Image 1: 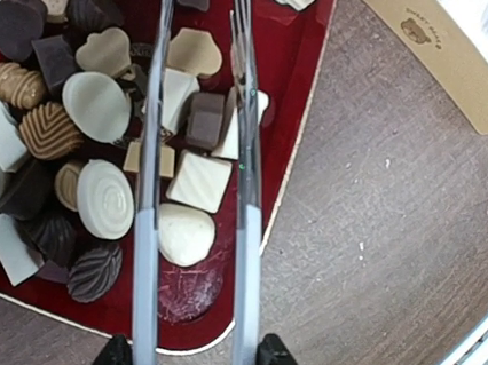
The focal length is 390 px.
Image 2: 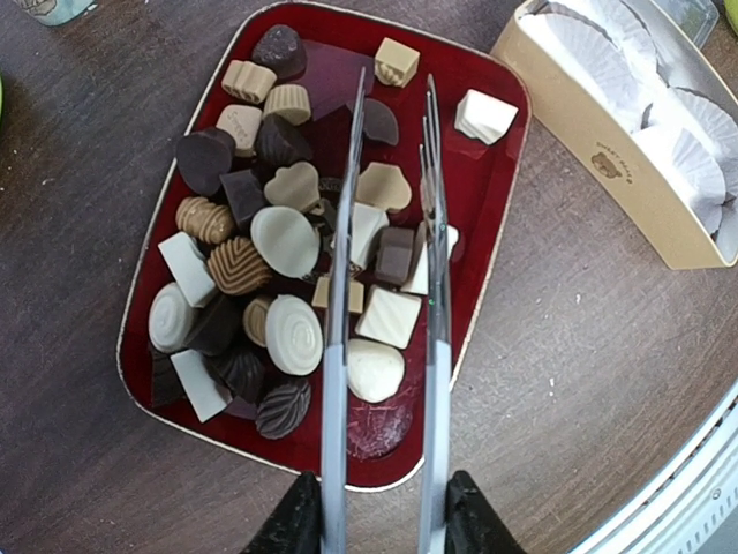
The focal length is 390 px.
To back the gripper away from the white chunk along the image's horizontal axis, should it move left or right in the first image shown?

right

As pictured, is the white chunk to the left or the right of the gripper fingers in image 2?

left

